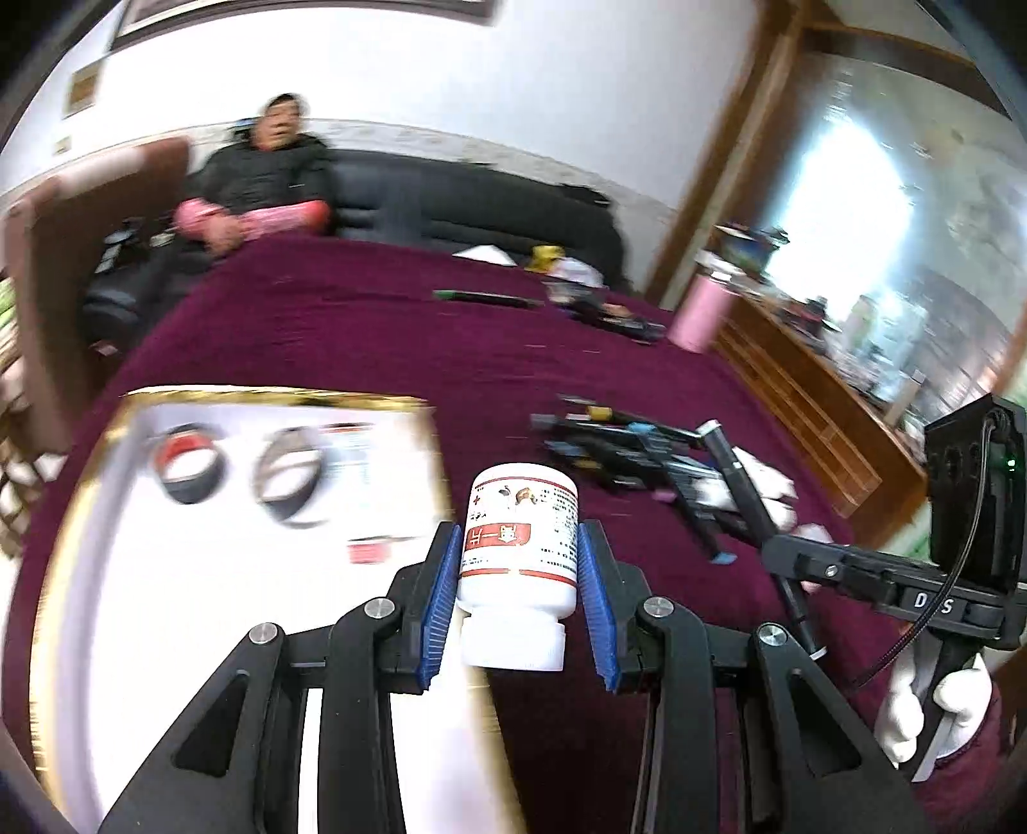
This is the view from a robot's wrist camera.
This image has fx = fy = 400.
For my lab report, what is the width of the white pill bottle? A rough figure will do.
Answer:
3 centimeters
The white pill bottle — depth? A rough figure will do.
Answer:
9 centimeters
